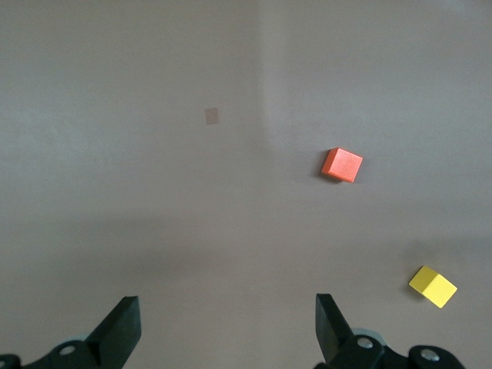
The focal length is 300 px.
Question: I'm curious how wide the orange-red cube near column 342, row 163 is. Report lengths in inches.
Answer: About 2.3 inches.

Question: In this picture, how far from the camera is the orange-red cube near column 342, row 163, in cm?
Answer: About 52.9 centimeters.

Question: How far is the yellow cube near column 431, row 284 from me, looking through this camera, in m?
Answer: About 0.558 meters.

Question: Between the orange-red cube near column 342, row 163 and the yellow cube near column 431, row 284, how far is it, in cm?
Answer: About 29.1 centimeters.

